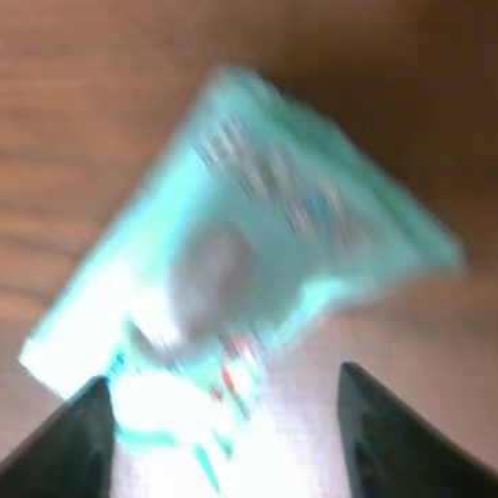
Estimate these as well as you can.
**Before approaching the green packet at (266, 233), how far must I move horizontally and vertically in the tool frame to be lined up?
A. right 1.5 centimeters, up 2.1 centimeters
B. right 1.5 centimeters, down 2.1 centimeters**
A

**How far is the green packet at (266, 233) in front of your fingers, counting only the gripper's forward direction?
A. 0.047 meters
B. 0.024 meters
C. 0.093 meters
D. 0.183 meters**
A

